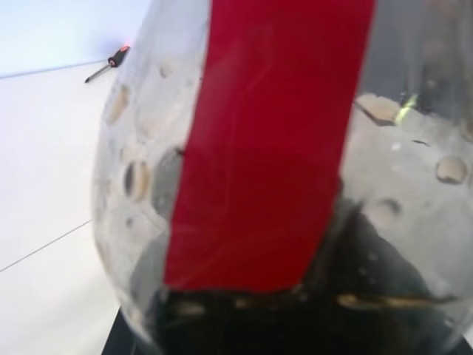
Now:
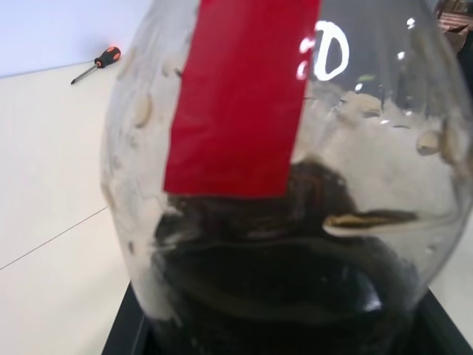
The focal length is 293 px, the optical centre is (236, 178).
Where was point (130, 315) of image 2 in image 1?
on the gripper
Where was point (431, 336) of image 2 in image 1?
on the gripper
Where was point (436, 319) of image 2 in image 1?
on the gripper
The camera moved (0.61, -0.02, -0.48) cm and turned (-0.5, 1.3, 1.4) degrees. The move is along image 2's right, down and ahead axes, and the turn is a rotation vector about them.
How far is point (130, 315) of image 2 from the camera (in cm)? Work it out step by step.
Same point in image 1: it moves with the camera, so can't triangulate
Depth by eye ≈ 6.6 cm
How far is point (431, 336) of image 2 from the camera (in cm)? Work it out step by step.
Same point in image 1: it moves with the camera, so can't triangulate
Depth by eye ≈ 6.3 cm
